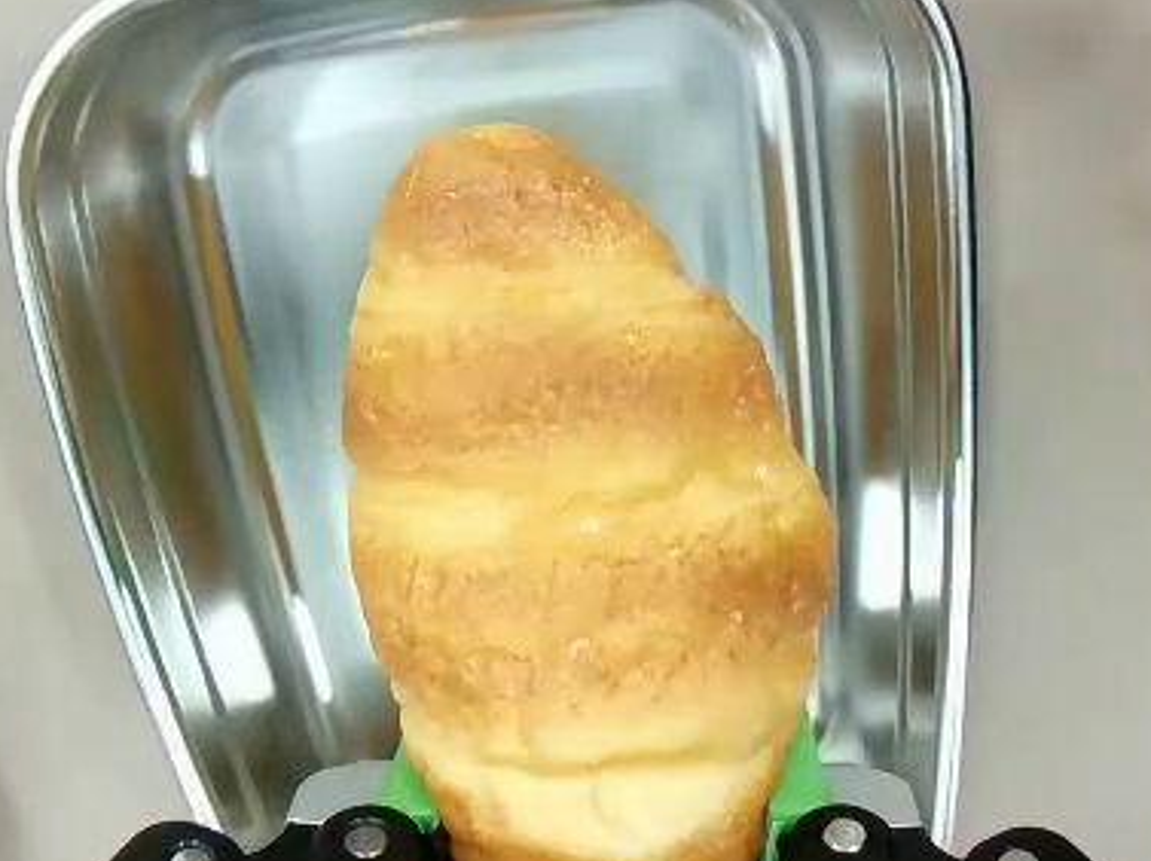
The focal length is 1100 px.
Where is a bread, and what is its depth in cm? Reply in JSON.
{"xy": [590, 520], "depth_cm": 10.1}
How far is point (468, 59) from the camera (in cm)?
17.8
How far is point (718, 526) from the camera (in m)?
0.10
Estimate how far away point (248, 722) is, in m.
0.18
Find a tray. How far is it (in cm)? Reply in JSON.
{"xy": [740, 50], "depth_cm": 17.7}
